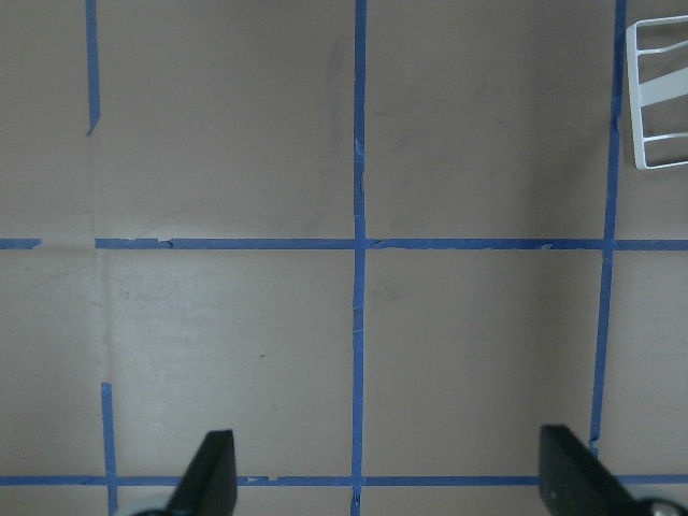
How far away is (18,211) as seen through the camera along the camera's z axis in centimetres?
46.9

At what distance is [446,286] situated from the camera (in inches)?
18.97

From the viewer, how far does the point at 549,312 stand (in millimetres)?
486

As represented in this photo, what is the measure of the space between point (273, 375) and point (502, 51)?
1.227ft

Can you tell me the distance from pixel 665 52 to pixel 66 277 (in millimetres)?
600

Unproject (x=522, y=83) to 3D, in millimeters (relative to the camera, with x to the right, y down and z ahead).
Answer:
(163, -161, 461)

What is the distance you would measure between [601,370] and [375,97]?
0.344 m

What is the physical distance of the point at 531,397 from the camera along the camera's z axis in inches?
19.48

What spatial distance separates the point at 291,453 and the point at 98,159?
33.8 cm

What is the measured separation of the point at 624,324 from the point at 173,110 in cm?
47.5

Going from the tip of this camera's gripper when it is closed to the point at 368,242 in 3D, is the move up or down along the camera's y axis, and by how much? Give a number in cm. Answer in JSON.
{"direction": "up", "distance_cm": 7.3}

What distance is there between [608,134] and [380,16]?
239mm

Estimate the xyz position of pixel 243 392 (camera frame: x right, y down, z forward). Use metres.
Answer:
(-0.101, 0.132, 0.491)

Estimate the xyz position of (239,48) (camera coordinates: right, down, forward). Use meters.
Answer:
(-0.097, -0.190, 0.455)

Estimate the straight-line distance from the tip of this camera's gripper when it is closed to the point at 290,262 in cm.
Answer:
32.8

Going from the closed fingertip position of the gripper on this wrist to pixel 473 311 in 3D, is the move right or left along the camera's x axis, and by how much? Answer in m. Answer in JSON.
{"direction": "right", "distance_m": 0.112}

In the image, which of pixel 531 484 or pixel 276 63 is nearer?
pixel 276 63

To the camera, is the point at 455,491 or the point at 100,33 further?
the point at 455,491

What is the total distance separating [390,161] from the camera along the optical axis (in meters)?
0.468

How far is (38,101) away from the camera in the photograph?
45.8 cm

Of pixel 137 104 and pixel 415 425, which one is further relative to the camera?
pixel 415 425

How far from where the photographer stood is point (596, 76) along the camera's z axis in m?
0.461

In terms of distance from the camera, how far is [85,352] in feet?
1.591

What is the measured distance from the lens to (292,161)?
0.467 meters

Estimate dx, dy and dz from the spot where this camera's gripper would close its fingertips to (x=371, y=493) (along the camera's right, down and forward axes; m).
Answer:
(0.014, 0.180, 0.344)
